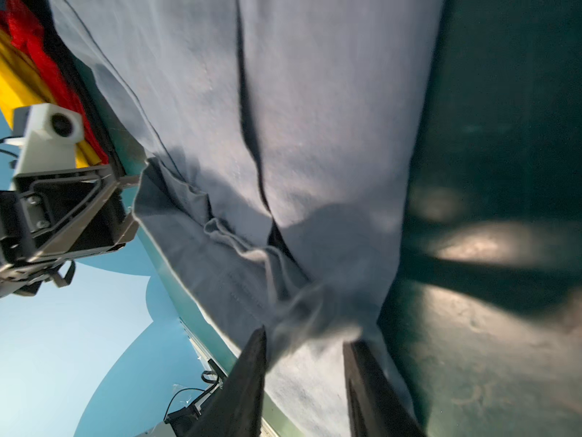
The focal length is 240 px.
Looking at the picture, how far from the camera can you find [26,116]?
214 millimetres

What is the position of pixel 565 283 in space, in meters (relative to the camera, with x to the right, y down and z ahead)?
(0.069, 0.015, 0.059)

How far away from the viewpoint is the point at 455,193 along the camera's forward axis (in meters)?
0.067

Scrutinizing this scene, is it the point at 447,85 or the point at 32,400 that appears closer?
the point at 447,85

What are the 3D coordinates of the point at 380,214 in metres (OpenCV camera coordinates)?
(0.032, -0.002, 0.085)

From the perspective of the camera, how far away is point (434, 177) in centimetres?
7.0

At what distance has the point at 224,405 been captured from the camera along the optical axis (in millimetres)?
64

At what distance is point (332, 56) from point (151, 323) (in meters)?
0.863

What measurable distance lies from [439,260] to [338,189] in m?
0.040

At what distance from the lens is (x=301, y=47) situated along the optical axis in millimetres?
67

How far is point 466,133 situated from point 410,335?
3.18 inches

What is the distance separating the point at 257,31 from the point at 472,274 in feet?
0.317

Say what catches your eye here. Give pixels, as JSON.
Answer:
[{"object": "yellow t-shirt", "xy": [7, 75]}]

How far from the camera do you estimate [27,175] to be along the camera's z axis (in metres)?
0.191

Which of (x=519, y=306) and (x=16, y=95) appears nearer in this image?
(x=519, y=306)

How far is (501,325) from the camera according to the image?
75 mm

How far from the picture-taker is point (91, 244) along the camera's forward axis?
0.229 metres

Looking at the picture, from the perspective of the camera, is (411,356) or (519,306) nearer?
(519,306)
